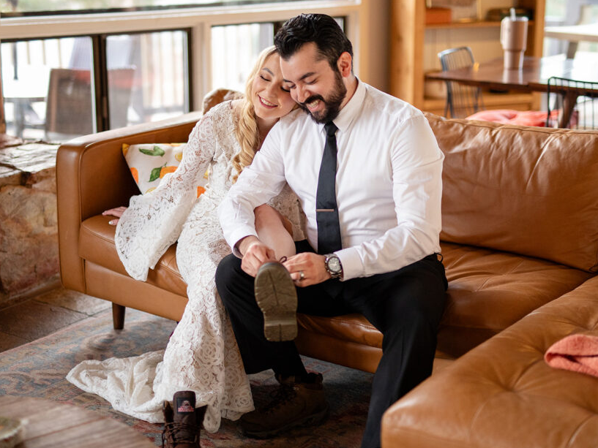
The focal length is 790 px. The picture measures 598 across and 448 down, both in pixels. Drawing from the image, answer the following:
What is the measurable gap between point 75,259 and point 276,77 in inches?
41.6

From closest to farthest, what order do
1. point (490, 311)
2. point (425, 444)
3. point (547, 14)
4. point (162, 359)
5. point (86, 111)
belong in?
point (425, 444) < point (490, 311) < point (162, 359) < point (86, 111) < point (547, 14)

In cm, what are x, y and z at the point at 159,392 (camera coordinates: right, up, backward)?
(-40, -48, -223)

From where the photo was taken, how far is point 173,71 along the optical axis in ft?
15.5

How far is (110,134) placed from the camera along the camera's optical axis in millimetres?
2887

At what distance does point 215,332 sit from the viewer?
2.22 meters

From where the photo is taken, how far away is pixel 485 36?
6038 mm

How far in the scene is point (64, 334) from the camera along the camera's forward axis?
295 cm

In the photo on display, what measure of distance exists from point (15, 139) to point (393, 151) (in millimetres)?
2136

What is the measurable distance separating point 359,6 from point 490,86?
1.67 metres

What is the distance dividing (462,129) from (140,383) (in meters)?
1.33

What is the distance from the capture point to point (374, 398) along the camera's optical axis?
1875 mm

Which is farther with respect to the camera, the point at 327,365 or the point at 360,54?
the point at 360,54

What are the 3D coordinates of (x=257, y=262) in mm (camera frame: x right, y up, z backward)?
(-110, -102, -2078)

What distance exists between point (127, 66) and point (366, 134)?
261cm

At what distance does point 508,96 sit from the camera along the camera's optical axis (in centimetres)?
583

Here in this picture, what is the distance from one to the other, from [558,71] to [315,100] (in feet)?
8.24

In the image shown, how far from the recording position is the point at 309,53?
2.14 metres

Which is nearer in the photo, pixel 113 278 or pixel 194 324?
pixel 194 324

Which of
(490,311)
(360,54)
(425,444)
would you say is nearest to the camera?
(425,444)

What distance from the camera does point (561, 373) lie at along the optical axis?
1.69 meters

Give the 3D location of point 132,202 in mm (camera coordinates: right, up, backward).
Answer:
(-577, 76, -2721)
